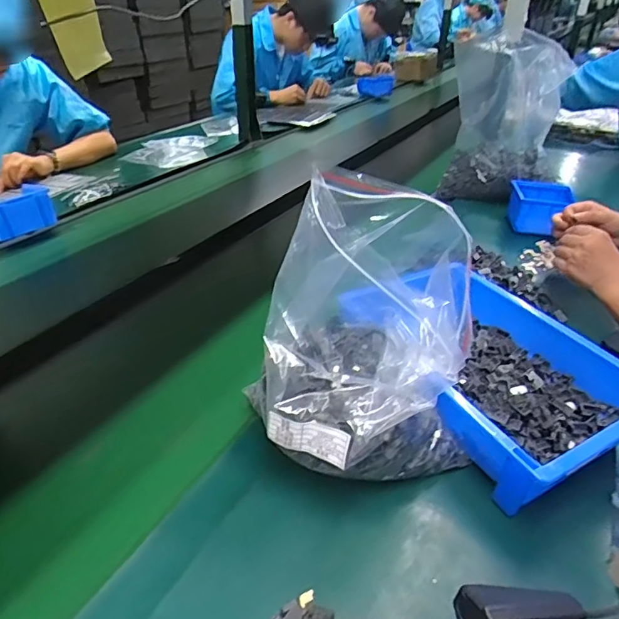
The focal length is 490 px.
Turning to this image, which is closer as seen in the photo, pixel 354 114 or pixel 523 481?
pixel 523 481

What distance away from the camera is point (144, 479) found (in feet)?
1.525

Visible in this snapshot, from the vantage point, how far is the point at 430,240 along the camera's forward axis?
43.8 centimetres

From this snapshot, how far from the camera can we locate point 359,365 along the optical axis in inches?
18.22

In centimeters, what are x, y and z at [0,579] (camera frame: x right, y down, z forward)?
(-24.3, 21.2, 38.7)

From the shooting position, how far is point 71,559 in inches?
15.84

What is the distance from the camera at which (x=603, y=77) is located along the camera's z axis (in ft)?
4.639

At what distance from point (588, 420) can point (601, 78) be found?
130.9cm

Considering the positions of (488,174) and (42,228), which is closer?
(42,228)

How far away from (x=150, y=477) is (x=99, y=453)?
73 millimetres

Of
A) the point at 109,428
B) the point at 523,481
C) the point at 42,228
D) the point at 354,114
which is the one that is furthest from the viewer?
the point at 354,114

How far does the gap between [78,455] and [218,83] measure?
78.91 inches

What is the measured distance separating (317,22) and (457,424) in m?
2.014

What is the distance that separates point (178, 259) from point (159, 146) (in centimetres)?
68.6

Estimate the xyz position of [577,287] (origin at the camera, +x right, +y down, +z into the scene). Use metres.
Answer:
(0.410, -0.034, 0.751)

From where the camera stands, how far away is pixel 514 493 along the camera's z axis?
0.434 metres

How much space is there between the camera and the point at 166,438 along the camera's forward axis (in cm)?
50.6

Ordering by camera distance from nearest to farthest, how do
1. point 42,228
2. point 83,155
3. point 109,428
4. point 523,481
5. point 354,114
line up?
point 523,481
point 109,428
point 42,228
point 83,155
point 354,114

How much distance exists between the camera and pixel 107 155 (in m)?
1.411

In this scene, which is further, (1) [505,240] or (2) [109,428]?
(1) [505,240]

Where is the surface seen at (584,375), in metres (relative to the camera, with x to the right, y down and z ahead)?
(0.314, 0.075, 0.560)

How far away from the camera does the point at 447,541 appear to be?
424 millimetres

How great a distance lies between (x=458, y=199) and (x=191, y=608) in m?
1.026
